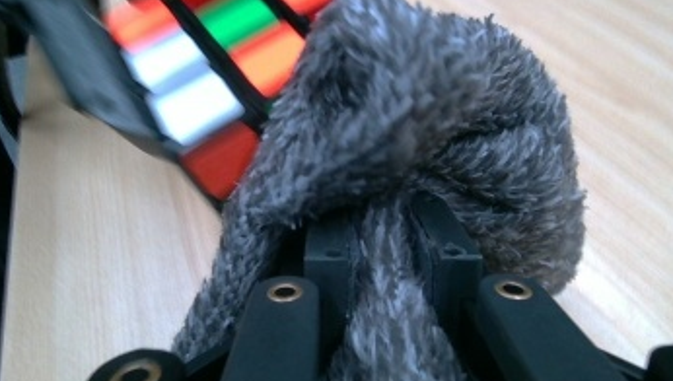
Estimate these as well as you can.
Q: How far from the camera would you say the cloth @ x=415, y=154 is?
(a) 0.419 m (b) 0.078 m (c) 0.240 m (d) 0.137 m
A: b
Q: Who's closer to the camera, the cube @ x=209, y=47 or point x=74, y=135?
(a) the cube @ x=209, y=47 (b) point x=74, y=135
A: a
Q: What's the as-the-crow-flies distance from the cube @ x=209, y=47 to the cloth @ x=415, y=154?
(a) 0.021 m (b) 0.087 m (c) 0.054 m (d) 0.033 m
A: c
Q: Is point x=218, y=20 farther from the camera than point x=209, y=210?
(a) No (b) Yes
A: a
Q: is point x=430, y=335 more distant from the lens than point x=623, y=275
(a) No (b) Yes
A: a
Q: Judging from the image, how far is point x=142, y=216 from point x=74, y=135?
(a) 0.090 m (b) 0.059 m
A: a
